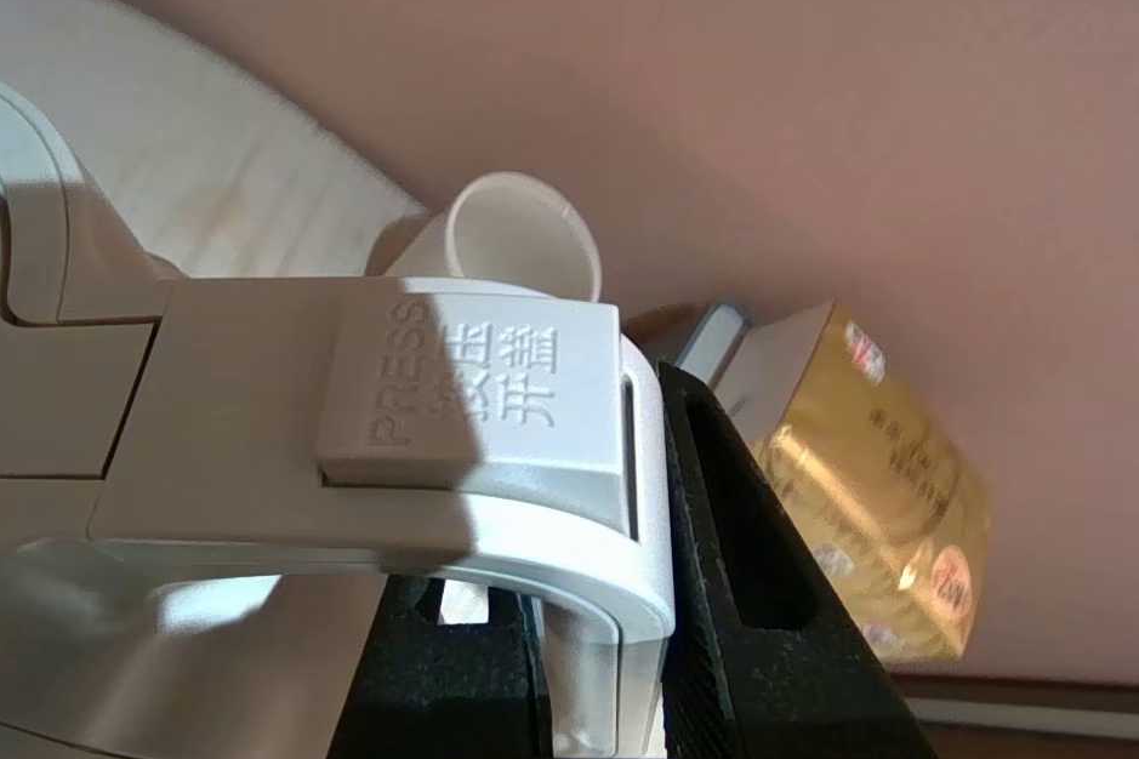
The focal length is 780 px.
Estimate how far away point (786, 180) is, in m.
0.336
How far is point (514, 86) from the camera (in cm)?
34.4
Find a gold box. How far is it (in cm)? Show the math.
Location: (866, 484)
Edge pixels: (778, 322), (970, 634)
Size in pixels = √((970 - 778)² + (634 - 322)²) = 366 px
True size ≈ 15.9 cm
Distance = focal length · true size / size in pixels = 780 · 15.9 / 366 = 33.9 cm
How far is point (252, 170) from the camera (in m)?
0.372
